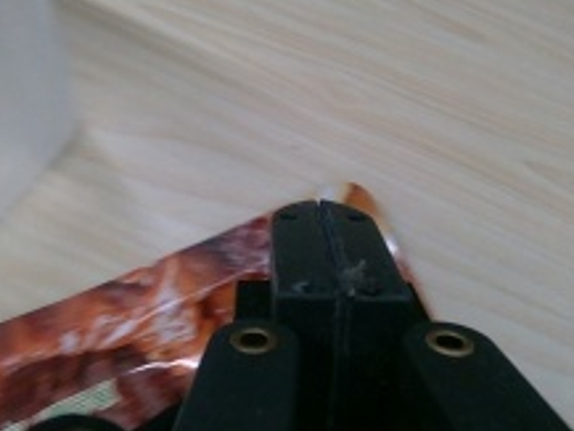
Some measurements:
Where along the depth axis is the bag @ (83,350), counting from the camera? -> 174 mm.
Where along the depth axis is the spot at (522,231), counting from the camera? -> 208 mm.
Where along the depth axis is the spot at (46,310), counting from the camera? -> 182 mm.
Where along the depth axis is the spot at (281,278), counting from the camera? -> 80 mm.
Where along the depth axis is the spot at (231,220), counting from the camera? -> 206 mm.
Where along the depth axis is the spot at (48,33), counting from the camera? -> 171 mm.
